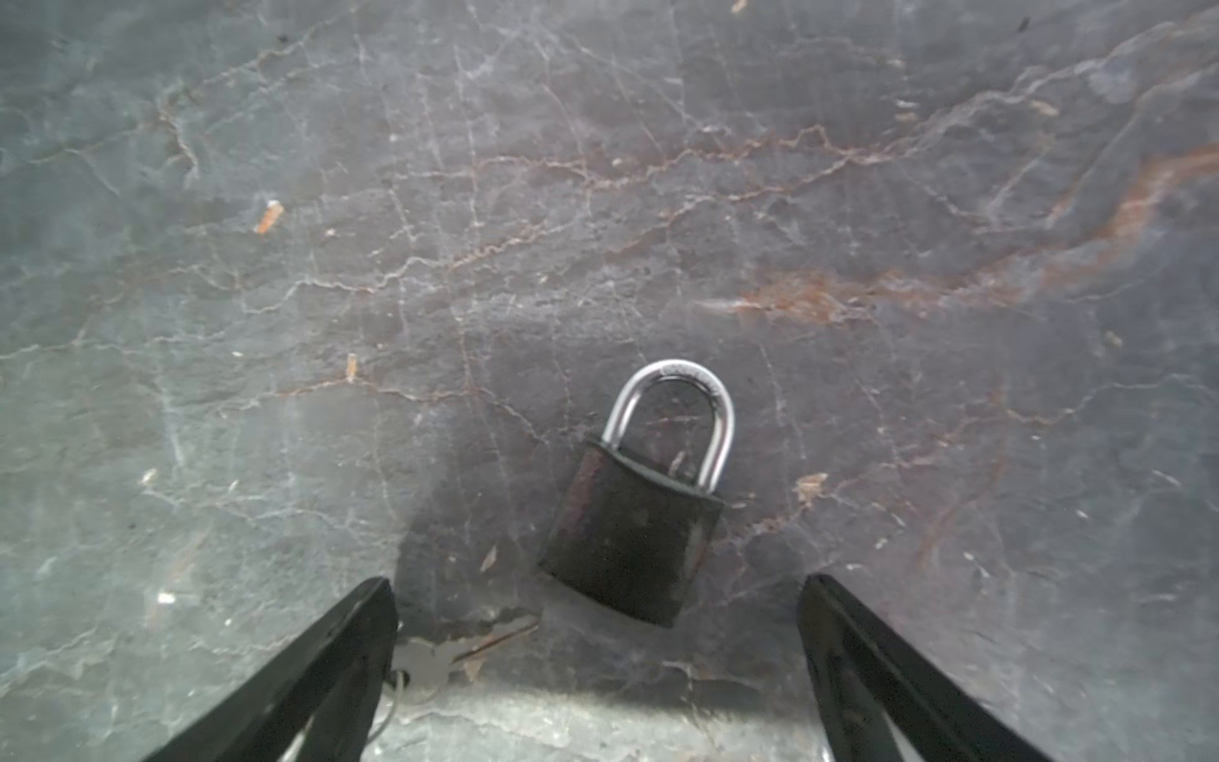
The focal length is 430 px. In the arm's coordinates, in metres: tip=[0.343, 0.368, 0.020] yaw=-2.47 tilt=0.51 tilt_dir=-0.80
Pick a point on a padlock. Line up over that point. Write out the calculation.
Padlock: at (628, 543)
Going straight down, the gripper lands at: (596, 594)
Error right in the image ≈ 0.007 m
Error up in the image ≈ 0.016 m
Image right, in the arm's axes = (cos(yaw), sin(yaw)) = (cos(-2.47), sin(-2.47)) = (-0.783, -0.622)
Image up, in the arm's axes = (-sin(yaw), cos(yaw)) = (0.622, -0.783)
Move = error right × image right + error up × image up = 0.007 × (-0.783, -0.622) + 0.016 × (0.622, -0.783) = (0.004, -0.017) m
Goal = tip + move = (0.343, 0.368) + (0.004, -0.017) = (0.347, 0.351) m
Distance to move = √(0.004² + (-0.017)²) = 0.017 m
Lined up to begin with (within 0.02 m)? 0.017 < 0.02, so yes
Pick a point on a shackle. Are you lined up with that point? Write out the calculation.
Shackle: at (687, 371)
Going straight down, the gripper lands at: (596, 594)
Error right in the image ≈ 0.020 m
Error up in the image ≈ 0.049 m
Image right, in the arm's axes = (cos(yaw), sin(yaw)) = (cos(-2.47), sin(-2.47)) = (-0.783, -0.622)
Image up, in the arm's axes = (-sin(yaw), cos(yaw)) = (0.622, -0.783)
Move = error right × image right + error up × image up = 0.020 × (-0.783, -0.622) + 0.049 × (0.622, -0.783) = (0.015, -0.051) m
Goal = tip + move = (0.343, 0.368) + (0.015, -0.051) = (0.358, 0.317) m
Distance to move = √(0.015² + (-0.051)²) = 0.053 m
Lined up (within 0.02 m)? 0.053 ≥ 0.02, so no
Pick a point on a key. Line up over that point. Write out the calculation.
Key: at (429, 660)
Going straight down, the gripper lands at: (596, 594)
Error right in the image ≈ -0.040 m
Error up in the image ≈ -0.015 m
Image right, in the arm's axes = (cos(yaw), sin(yaw)) = (cos(-2.47), sin(-2.47)) = (-0.783, -0.622)
Image up, in the arm's axes = (-sin(yaw), cos(yaw)) = (0.622, -0.783)
Move = error right × image right + error up × image up = -0.040 × (-0.783, -0.622) + (-0.015) × (0.622, -0.783) = (0.022, 0.037) m
Goal = tip + move = (0.343, 0.368) + (0.022, 0.037) = (0.365, 0.405) m
Distance to move = √(0.022² + 0.037²) = 0.043 m
Lined up to begin with (within 0.02 m)? 0.043 ≥ 0.02, so no
